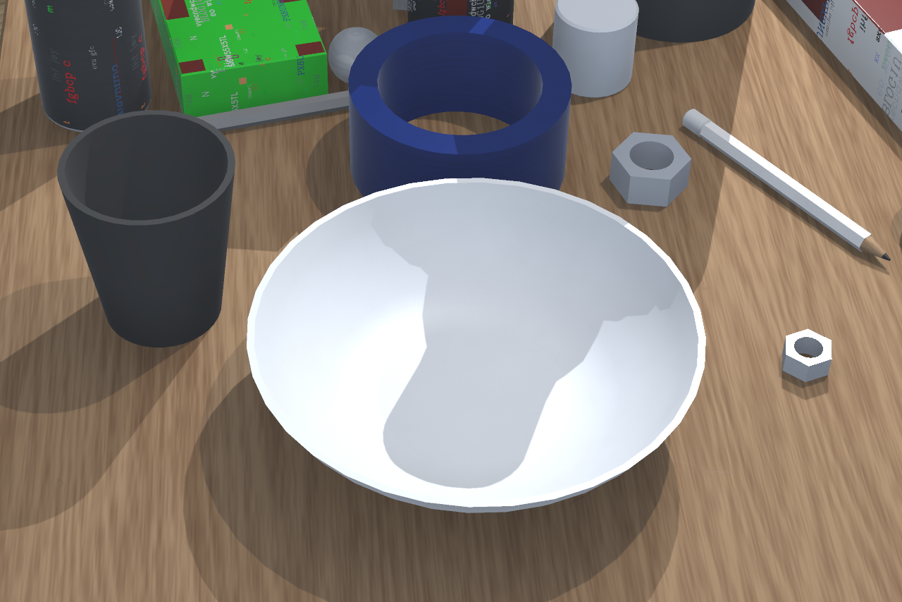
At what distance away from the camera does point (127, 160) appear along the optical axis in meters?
0.807

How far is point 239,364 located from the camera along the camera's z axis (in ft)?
2.646

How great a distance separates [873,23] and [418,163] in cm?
24.7

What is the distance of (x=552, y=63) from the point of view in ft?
2.890

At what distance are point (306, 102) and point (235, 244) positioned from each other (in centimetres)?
9.7

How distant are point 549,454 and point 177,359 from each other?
166 mm

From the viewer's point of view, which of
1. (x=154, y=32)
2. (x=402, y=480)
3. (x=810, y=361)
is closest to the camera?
(x=402, y=480)

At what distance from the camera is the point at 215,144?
79.1cm

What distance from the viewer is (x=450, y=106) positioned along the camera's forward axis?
36.52 inches

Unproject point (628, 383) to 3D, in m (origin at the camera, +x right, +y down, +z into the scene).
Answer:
(0.073, 0.034, 0.785)

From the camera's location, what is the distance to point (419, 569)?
2.399ft

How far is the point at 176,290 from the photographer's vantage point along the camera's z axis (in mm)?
785

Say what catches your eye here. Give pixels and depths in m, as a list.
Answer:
- cylinder [596, 44]: 0.916 m

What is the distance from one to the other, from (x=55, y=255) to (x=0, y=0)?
149.0 centimetres

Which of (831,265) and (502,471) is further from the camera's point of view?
(831,265)

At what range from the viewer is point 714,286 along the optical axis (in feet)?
2.776

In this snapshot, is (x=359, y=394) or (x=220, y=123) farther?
(x=220, y=123)

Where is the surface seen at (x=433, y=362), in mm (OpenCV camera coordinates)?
(-8, 26, 804)
